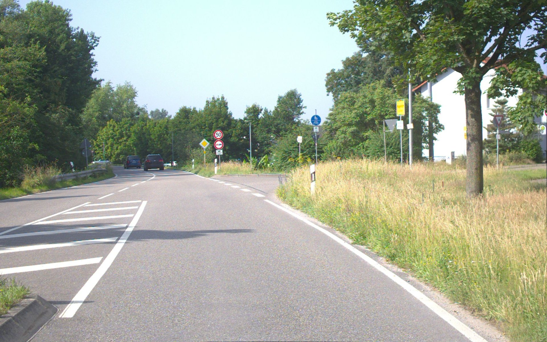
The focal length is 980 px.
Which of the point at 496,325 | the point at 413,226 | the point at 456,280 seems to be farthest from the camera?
the point at 413,226

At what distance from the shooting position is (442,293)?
9794 millimetres

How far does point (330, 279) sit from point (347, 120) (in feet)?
182

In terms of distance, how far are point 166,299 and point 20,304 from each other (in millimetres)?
1532

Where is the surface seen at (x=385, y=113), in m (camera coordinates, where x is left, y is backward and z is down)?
(-7.26, -62.24, -3.40)

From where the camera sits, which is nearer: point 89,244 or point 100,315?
point 100,315

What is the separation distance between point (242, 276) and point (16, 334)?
3747mm

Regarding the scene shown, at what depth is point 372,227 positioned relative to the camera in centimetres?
1560

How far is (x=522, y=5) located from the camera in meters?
19.5

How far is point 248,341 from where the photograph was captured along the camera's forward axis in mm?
7474

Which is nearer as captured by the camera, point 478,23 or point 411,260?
point 411,260

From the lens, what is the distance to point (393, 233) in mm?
13769

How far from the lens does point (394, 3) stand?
2450cm

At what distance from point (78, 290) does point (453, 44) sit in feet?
41.8

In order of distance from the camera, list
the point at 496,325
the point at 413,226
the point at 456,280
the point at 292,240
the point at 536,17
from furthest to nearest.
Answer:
the point at 536,17
the point at 292,240
the point at 413,226
the point at 456,280
the point at 496,325

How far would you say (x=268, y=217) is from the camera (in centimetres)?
1979

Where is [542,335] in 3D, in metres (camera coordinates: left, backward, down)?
(-2.02, -7.27, 1.24)

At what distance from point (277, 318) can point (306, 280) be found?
2.21m

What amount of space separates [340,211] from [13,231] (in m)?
6.55

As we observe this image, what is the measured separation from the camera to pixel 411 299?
9326 millimetres

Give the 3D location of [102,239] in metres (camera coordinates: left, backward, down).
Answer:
(2.57, -14.89, 1.08)

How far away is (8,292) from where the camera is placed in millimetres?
8407

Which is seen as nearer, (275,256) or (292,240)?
(275,256)
